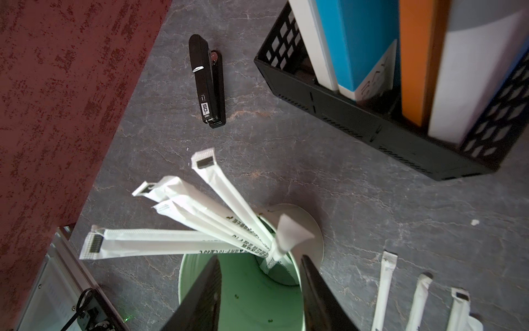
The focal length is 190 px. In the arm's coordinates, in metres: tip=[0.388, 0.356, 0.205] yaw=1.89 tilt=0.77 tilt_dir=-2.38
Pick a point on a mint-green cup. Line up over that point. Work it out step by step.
Mint-green cup: pixel (259, 304)
Spot straight below the gripper: (280, 254)
Gap right in the picture ≈ -0.052 m
Gap up in the picture ≈ -0.072 m
Picture right, in the arm's axes = (cos(yaw), sin(yaw)) = (cos(1.89), sin(1.89)) = (-0.314, 0.949)
Picture up, in the arm's axes = (-sin(yaw), cos(yaw)) = (-0.949, -0.314)
Move = gap right * picture right + gap up * picture up = -0.052 * (-0.314, 0.949) + (-0.072) * (-0.949, -0.314) = (0.085, -0.027) m
New position = tip + move = (0.388, 0.356) + (0.085, -0.027) = (0.473, 0.329) m
Length of the move = sqrt(0.085^2 + (-0.027)^2) = 0.089 m
Lined up before the move (within 0.02 m)? 0.089 >= 0.02, so no
